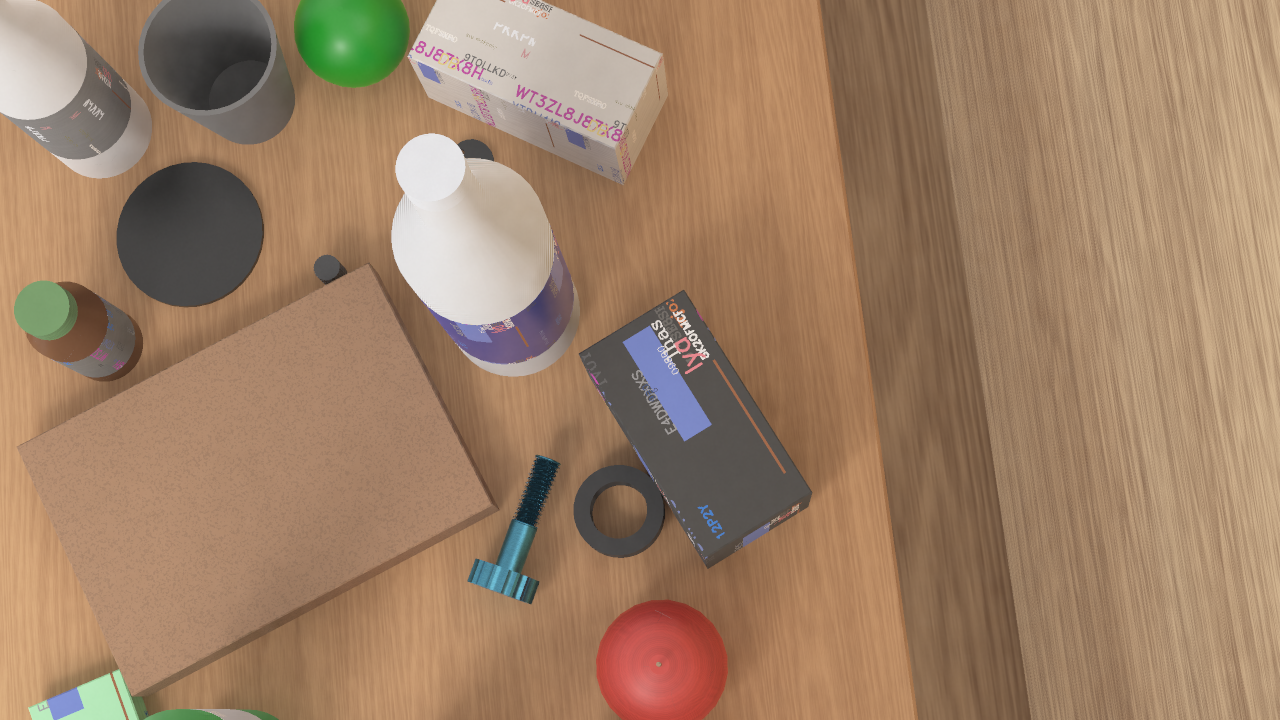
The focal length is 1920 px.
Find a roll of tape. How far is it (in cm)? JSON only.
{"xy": [600, 485], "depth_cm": 107.2}
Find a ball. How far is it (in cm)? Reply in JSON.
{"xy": [352, 39], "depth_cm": 108.2}
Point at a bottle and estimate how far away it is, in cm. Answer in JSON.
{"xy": [79, 329], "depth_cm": 103.5}
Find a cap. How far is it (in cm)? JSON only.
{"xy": [328, 269], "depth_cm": 109.8}
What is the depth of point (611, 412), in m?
1.09
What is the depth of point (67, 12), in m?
1.16
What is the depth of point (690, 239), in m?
1.11
